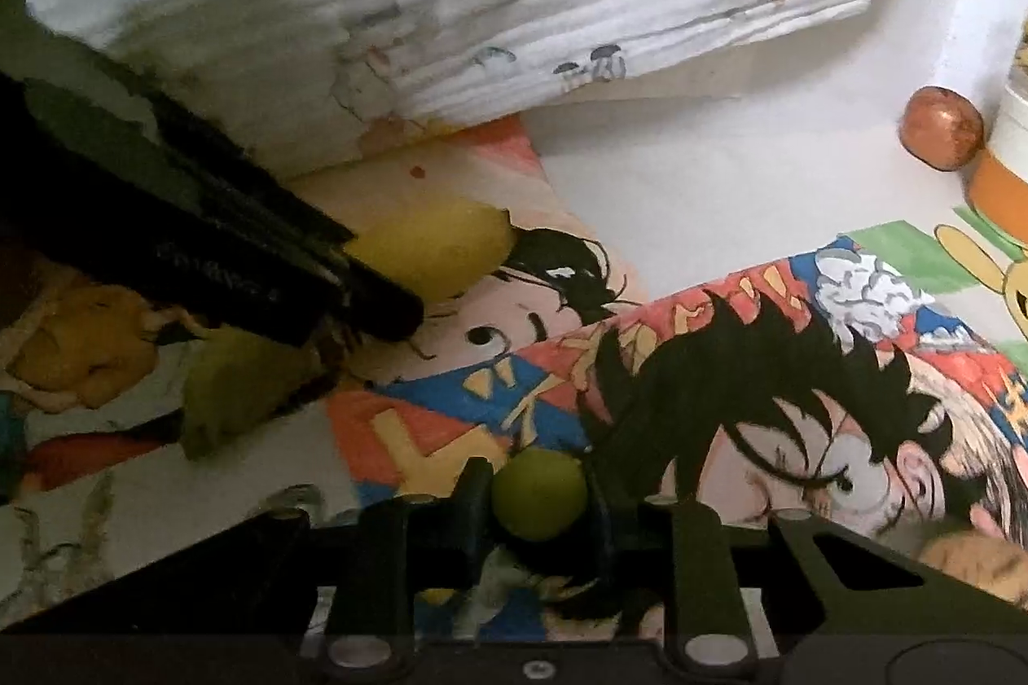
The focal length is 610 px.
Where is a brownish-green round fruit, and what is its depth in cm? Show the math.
Location: (538, 489)
Edge pixels: (504, 528), (575, 457)
Size in pixels = sqrt((575 - 504)^2 + (528 - 457)^2) = 100 px
True size: about 2.3 cm
Depth = focal length * true size / size in pixels = 610 * 2.3 / 100 = 14.0 cm
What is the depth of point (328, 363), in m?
0.212
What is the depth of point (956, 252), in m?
0.301
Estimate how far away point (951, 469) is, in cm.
19.4
